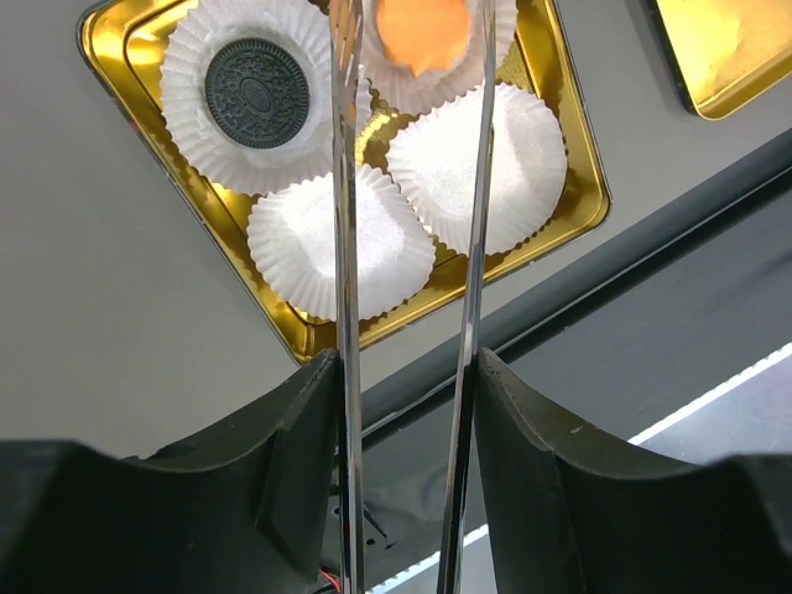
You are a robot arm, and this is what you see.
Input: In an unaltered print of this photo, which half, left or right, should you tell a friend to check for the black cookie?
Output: Left
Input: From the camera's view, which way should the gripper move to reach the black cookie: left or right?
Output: Left
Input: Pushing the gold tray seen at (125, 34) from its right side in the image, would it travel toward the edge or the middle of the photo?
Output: The edge
